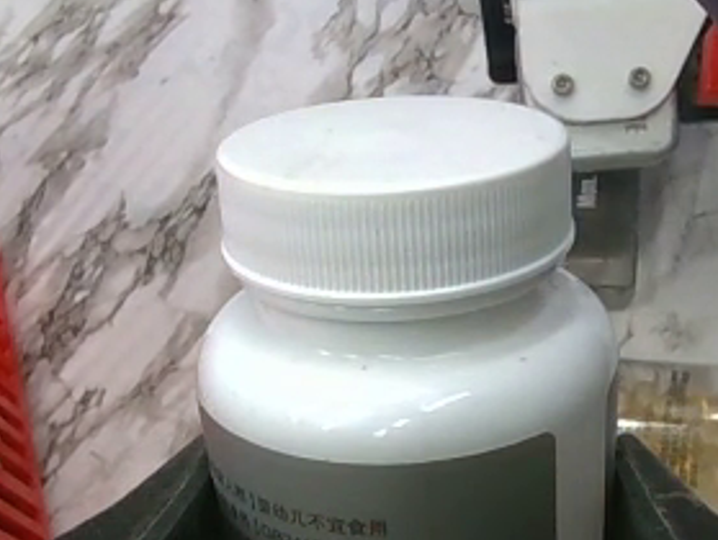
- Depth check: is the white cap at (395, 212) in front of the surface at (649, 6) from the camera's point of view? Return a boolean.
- true
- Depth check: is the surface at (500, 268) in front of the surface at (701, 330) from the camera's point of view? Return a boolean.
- true
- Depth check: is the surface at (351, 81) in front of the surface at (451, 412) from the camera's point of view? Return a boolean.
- false
